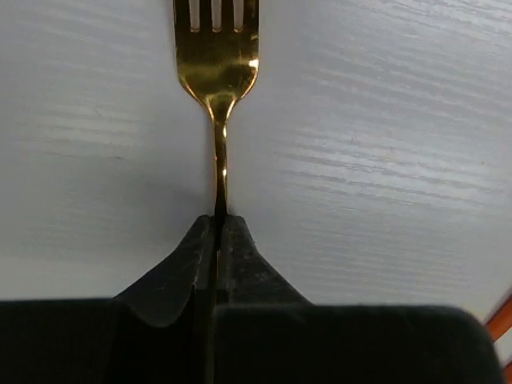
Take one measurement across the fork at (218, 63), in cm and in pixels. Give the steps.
Physical size ≈ 2.2 cm
Endpoints: (178, 63), (258, 63)
Apparent size = 258 - 178 = 80 px
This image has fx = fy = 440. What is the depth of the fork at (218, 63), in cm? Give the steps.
Depth = focal length × physical size / apparent size = 440 × 2.2 / 80 = 12.1 cm
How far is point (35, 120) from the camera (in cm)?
13.0
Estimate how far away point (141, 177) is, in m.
0.14
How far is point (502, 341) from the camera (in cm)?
17.9
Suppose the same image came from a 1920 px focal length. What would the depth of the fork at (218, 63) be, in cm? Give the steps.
Depth = focal length × physical size / apparent size = 1920 × 2.2 / 80 = 52.8 cm
